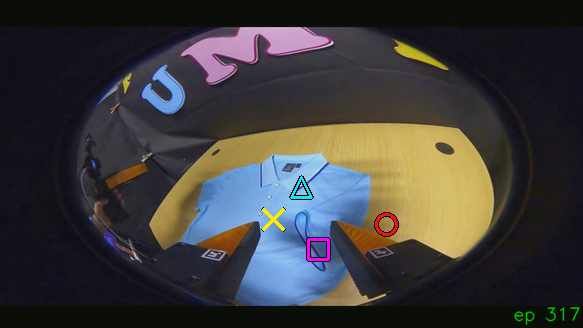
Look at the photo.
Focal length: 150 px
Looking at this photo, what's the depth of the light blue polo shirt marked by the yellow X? The scene depth at the light blue polo shirt marked by the yellow X is 26.7 centimetres.
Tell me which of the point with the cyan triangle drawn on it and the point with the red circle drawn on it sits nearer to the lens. Checking the point with the cyan triangle drawn on it against the point with the red circle drawn on it, the one with less depth is the point with the red circle drawn on it.
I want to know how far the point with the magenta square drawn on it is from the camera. Relative to the camera, the point with the magenta square drawn on it sits at a depth of 19.3 centimetres.
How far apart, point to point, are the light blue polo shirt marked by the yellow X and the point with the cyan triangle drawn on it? The real-world distance between the light blue polo shirt marked by the yellow X and the point with the cyan triangle drawn on it is approximately 9.4 centimetres.
